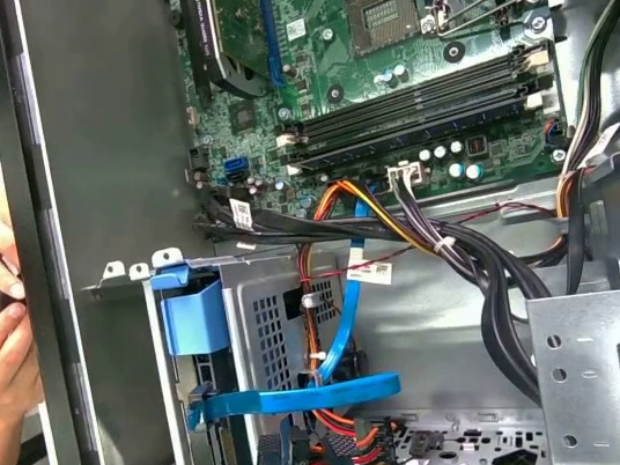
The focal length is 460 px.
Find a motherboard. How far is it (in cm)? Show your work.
Location: (314, 91)
Edge pixels: (187, 106), (561, 106)
Span in pixels = 561 - 187 = 374 px
Real span ≈ 25.0 cm
Distance from the camera = focal length * real span / span in pixels = 460 * 25.0 / 374 = 30.7 cm
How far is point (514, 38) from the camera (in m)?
0.252
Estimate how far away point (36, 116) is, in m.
0.220
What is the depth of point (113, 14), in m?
0.296
